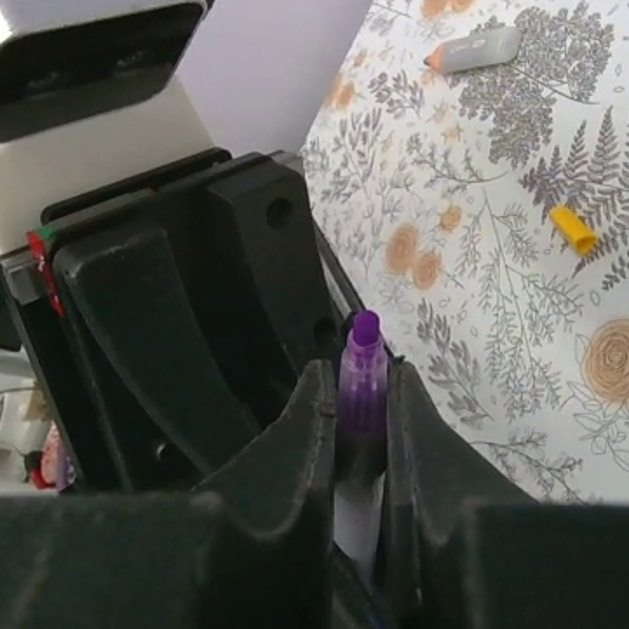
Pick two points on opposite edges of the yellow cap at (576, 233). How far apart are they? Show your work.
True span ≈ 3.1 cm
Endpoints: (552, 209), (591, 248)
Span in the image = √((591 - 552)² + (248 - 209)²) = 55 px
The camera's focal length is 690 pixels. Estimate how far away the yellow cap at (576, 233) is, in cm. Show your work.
Depth = focal length · true span / span in the image = 690 · 3.1 / 55 = 38.9 cm
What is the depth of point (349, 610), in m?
0.15
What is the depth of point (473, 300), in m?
0.42
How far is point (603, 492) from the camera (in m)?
0.32
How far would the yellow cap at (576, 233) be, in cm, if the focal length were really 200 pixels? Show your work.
Depth = focal length · true span / span in the image = 200 · 3.1 / 55 = 11.3 cm
